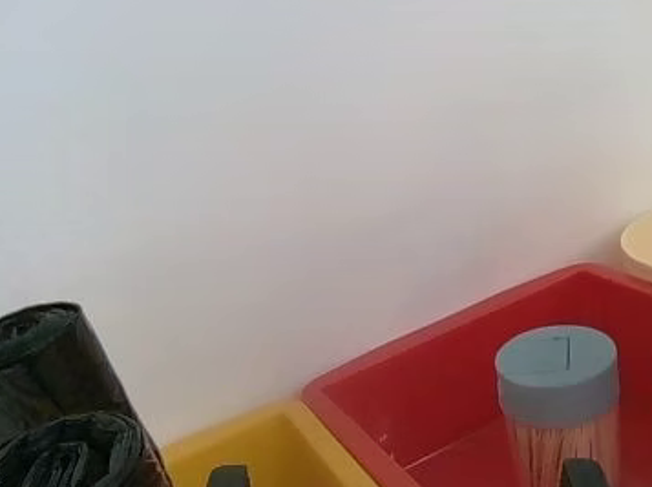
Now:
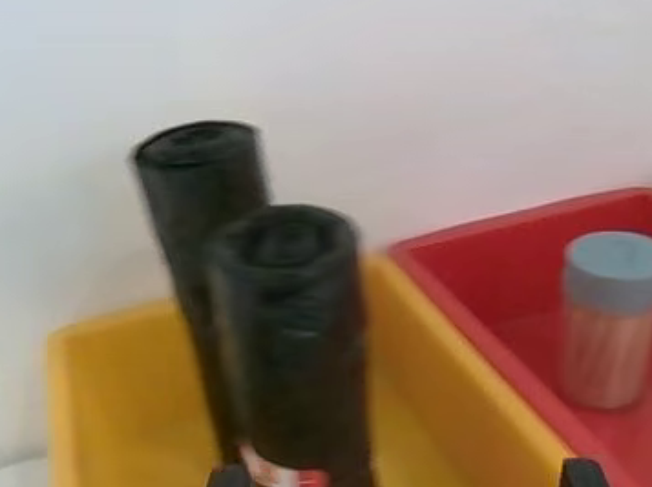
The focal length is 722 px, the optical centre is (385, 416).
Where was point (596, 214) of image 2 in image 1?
[528, 306]
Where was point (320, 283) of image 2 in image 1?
out of view
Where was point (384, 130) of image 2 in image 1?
[263, 267]
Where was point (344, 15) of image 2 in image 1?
[187, 156]
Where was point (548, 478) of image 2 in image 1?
out of view
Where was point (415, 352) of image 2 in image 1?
out of view
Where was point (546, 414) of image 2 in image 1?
out of view
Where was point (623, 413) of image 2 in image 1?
out of view
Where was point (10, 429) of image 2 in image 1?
out of view
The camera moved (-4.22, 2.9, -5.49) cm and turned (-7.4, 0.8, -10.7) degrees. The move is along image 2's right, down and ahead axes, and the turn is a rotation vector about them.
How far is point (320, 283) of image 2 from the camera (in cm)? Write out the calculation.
Same point in image 1: out of view, so can't triangulate
Depth by eye ≈ 18.8 cm
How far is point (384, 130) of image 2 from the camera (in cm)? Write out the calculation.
Same point in image 1: (263, 267)
Lens distortion: small
With the camera's turn undone = (263, 267) rotated by (7.4, -0.8, 10.7) degrees = (288, 144)
Disparity in x = 288 - 384 = -96 px
Pixels from centre = 288 - 385 = -97 px
Depth = (focal length · move right - pixels from centre · move ahead) / disparity = (722 · (-4.22) - (-97) · (-5.49)) / (-96) = (-3046.84 - 532.53) / (-96) = -3579.37 / (-96) = 37.3 cm
